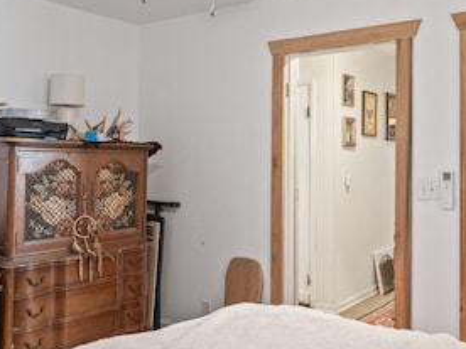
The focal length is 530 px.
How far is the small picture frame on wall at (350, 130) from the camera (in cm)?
468.4
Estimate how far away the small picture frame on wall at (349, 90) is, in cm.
463.7
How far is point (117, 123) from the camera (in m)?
3.506
